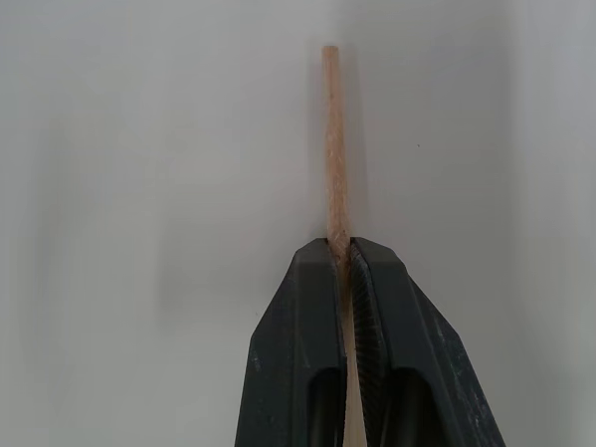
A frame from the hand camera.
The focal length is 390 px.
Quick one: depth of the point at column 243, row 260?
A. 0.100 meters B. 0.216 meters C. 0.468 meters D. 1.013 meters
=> A
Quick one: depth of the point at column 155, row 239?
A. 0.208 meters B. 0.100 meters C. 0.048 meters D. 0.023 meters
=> B
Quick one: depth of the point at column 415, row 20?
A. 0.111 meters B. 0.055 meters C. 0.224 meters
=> A
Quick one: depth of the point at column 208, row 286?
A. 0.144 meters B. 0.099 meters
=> B
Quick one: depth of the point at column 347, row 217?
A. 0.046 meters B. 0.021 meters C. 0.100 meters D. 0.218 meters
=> C
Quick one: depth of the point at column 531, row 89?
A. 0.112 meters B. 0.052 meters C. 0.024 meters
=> A
